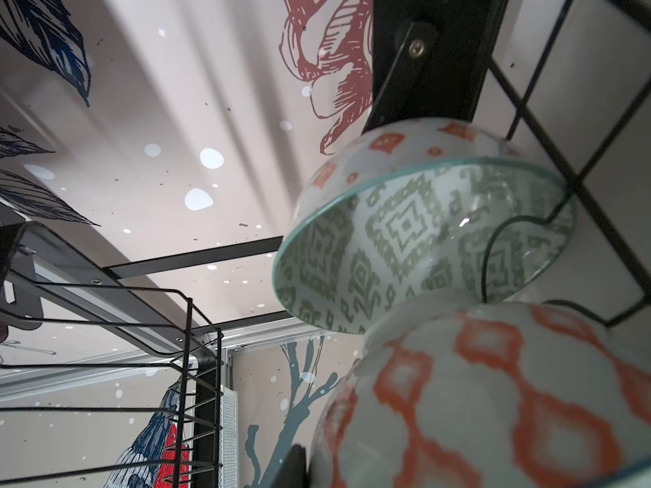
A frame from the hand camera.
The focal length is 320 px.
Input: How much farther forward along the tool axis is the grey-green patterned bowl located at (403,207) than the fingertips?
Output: 100 mm
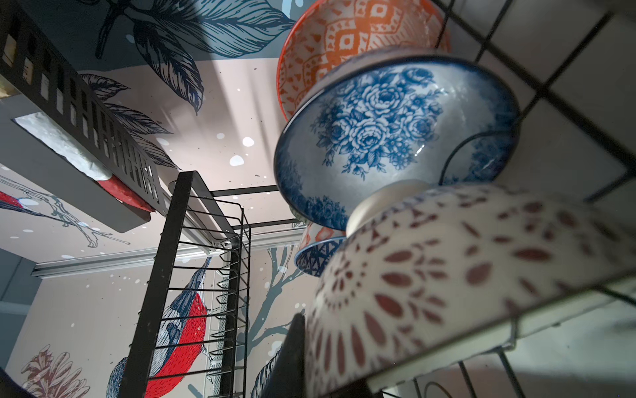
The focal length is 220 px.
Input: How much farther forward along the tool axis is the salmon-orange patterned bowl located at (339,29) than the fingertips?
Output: 136 mm
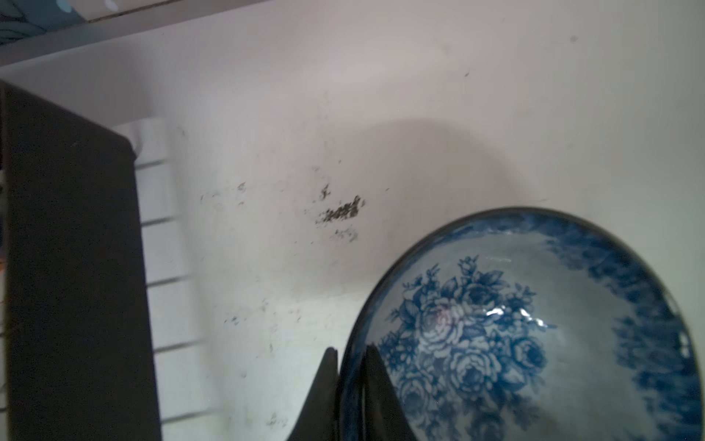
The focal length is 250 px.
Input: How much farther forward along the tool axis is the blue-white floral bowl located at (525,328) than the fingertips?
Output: 15 mm
